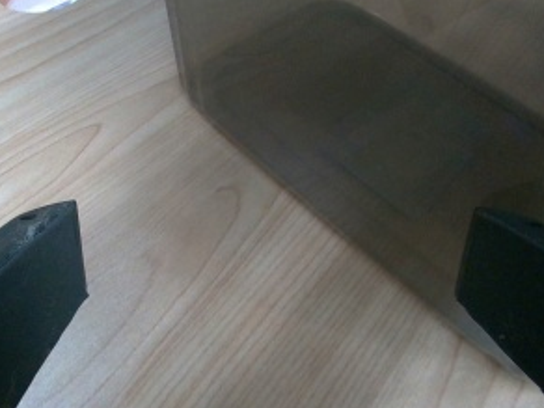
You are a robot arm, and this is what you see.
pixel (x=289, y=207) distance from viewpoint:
161 millimeters
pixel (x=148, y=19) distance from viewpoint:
209 millimeters
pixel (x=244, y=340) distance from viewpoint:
132 millimeters
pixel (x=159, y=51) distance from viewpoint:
197 millimeters
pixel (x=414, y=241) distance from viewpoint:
124 millimeters
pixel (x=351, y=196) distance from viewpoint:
134 millimeters
